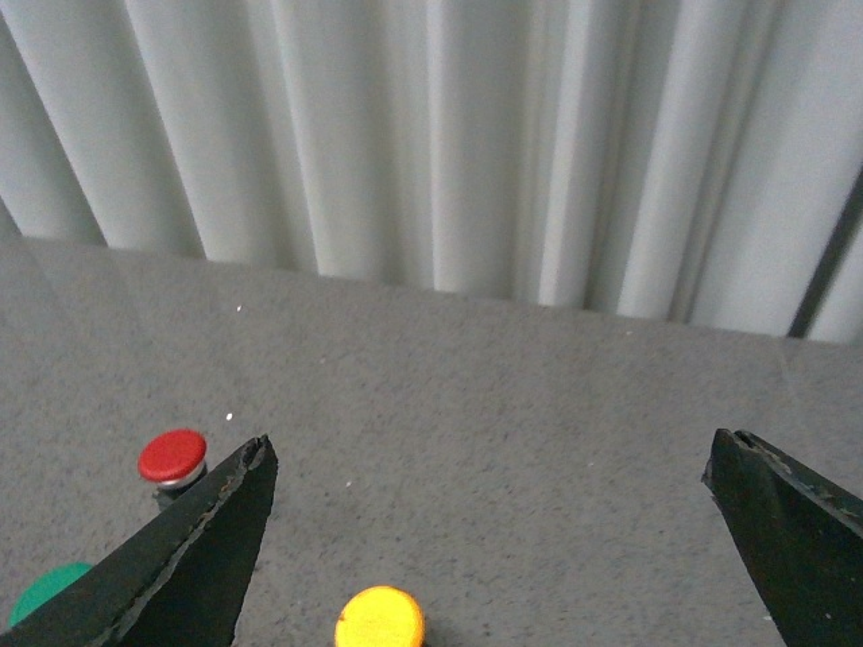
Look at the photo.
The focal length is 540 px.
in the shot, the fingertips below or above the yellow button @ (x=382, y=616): above
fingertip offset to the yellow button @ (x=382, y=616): left 3.0 cm, down 16.1 cm, forward 6.7 cm
